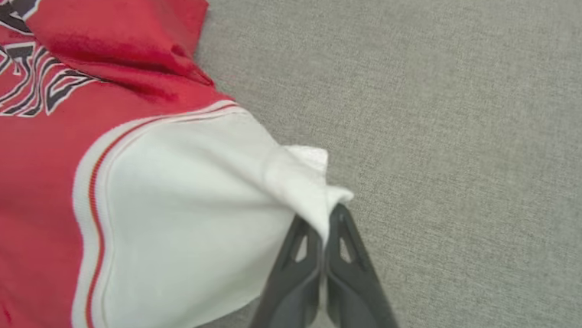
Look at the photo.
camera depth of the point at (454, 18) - 10.8 inches
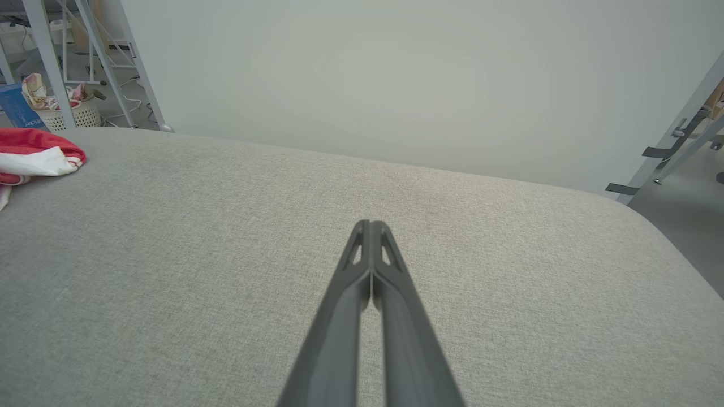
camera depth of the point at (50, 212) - 11.9 inches
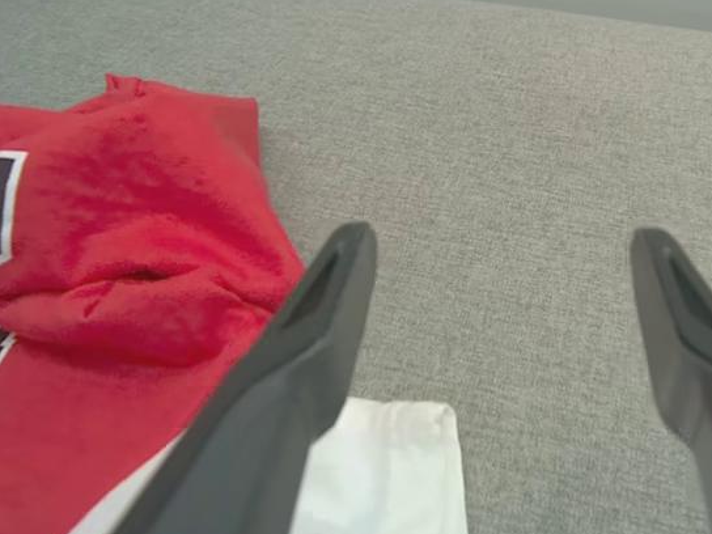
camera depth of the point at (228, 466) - 2.8 inches
